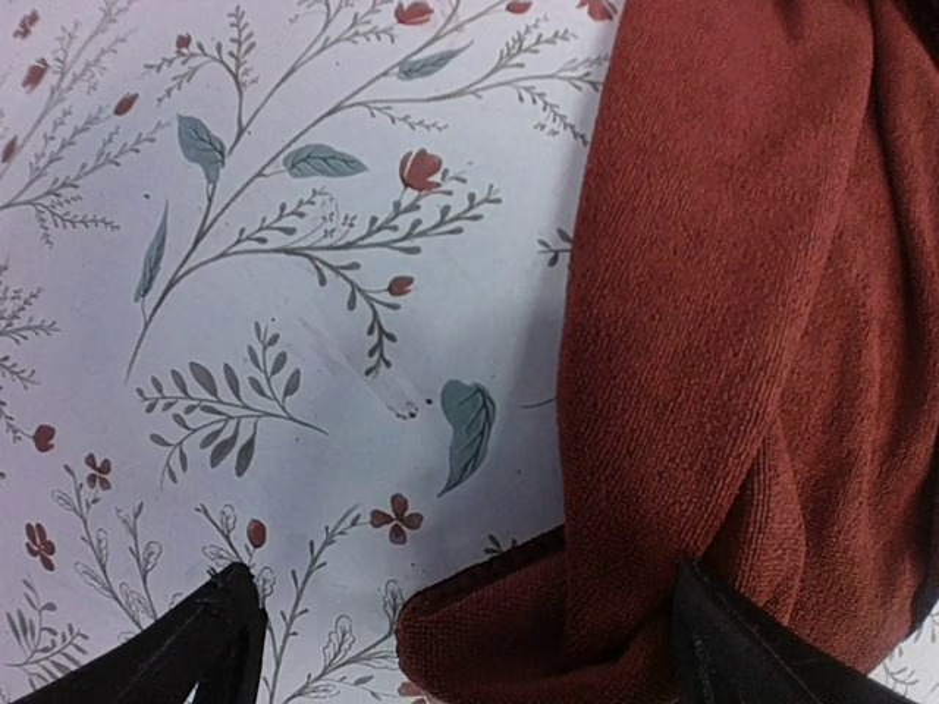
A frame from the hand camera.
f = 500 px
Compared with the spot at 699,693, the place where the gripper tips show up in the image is higher.
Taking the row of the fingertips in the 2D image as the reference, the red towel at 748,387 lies above it.
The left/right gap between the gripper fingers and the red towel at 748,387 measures 5.8 centimetres to the right.
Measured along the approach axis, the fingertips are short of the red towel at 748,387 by 1.6 centimetres.
